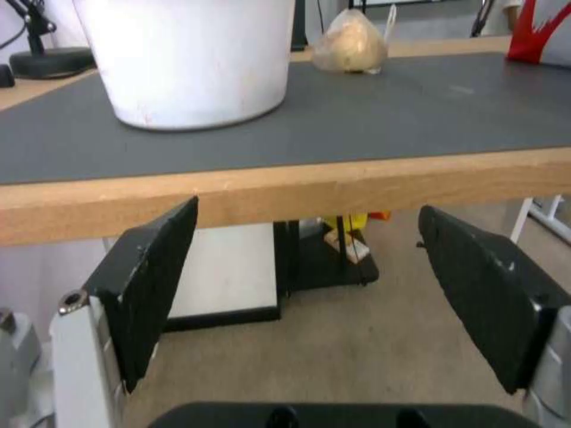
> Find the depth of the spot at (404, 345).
1113mm
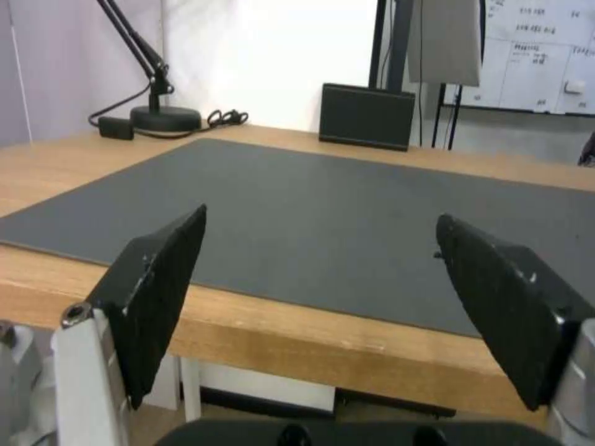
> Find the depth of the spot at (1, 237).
220mm
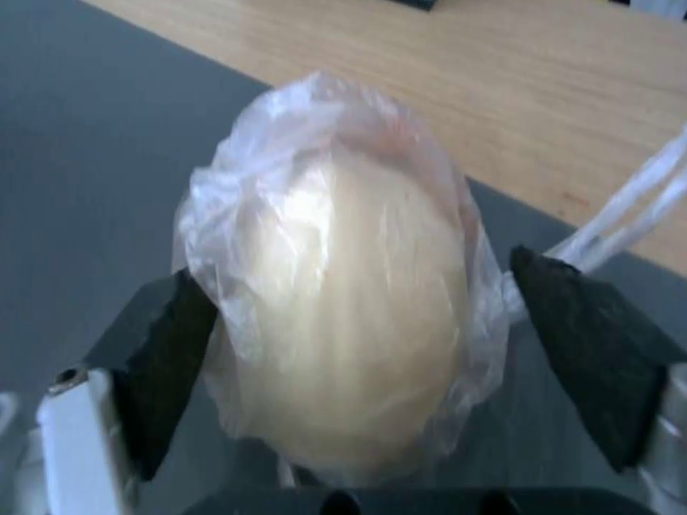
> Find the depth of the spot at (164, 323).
88mm
